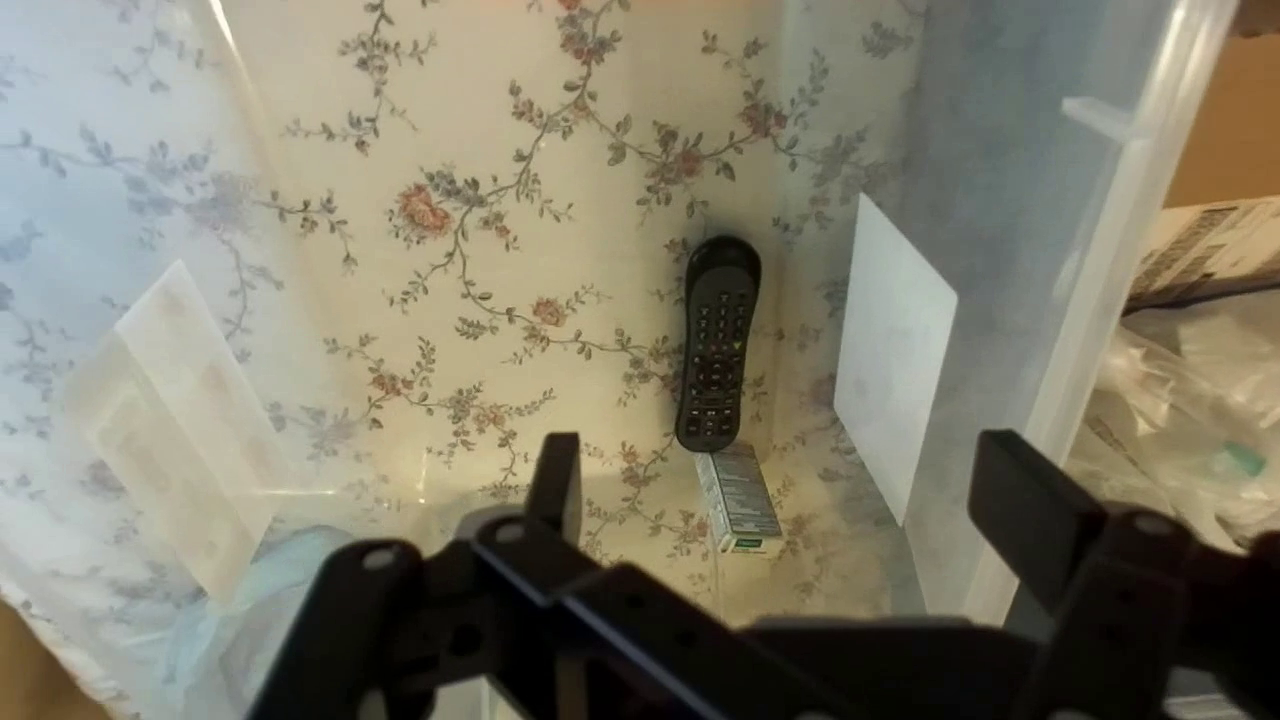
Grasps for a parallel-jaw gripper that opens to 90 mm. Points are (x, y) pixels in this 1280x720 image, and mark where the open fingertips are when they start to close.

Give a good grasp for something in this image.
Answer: [[665, 370], [749, 359]]

